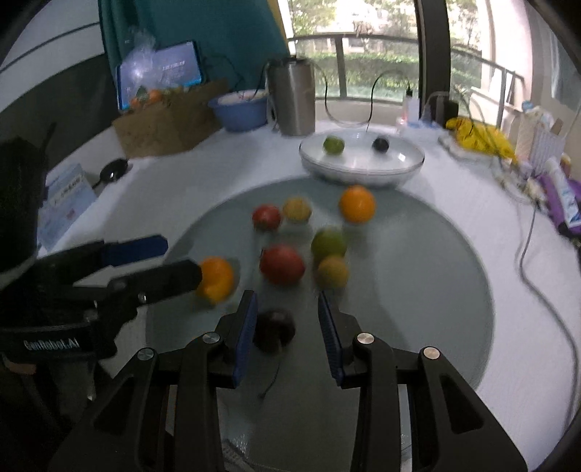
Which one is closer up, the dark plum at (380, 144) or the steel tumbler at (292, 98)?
The dark plum
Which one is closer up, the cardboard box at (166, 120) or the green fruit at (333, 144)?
The green fruit
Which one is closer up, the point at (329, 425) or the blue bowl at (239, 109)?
The point at (329, 425)
